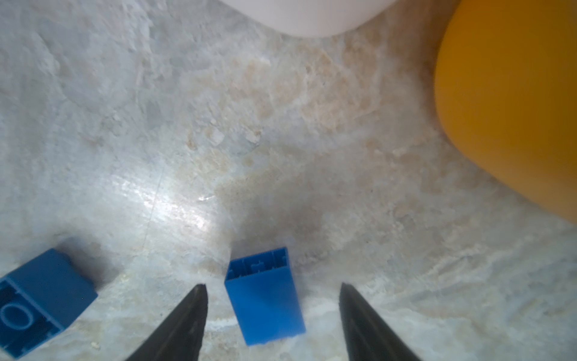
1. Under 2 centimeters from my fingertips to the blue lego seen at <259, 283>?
yes
